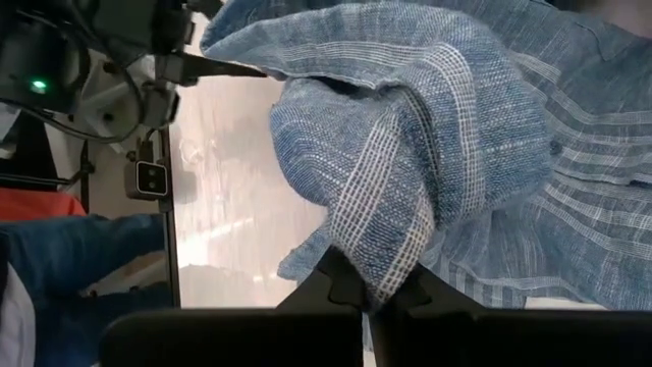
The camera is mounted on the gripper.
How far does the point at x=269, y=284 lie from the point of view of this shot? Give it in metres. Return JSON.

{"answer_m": 0.384}

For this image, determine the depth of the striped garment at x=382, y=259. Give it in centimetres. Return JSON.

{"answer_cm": 7.6}

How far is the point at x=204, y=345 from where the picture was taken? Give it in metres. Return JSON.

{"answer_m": 0.034}

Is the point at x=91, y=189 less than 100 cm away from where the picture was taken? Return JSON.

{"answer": false}

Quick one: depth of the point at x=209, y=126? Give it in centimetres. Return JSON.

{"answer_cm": 45.5}

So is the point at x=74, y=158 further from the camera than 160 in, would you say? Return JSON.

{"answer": false}

